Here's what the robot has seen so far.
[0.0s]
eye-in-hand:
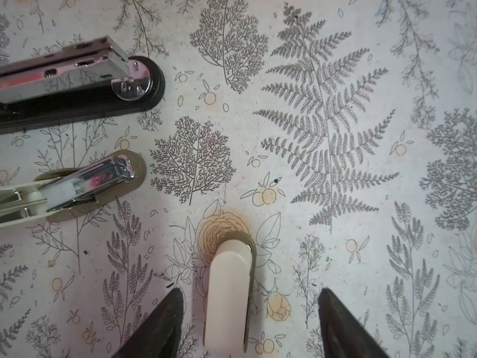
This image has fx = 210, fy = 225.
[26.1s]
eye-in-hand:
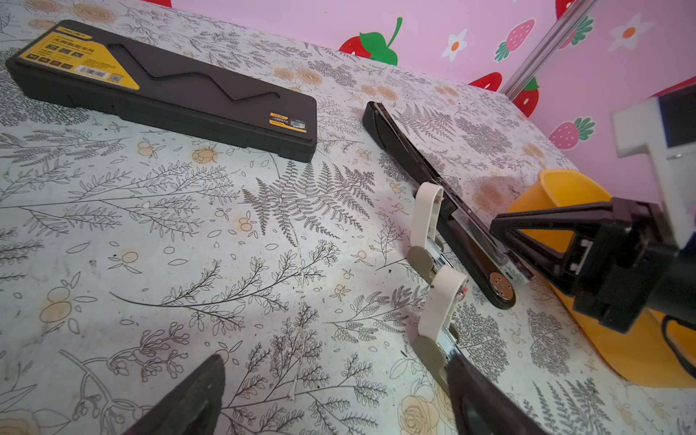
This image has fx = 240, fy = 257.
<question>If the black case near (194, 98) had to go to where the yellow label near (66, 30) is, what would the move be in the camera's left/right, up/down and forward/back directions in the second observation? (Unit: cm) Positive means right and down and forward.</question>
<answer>-11.0, -5.3, -1.0</answer>
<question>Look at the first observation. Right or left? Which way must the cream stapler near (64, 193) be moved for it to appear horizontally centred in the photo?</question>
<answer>right</answer>
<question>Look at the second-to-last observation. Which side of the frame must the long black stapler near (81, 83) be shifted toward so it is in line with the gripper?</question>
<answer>right</answer>
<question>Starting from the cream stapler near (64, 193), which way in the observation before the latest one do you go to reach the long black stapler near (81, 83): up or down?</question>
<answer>up</answer>
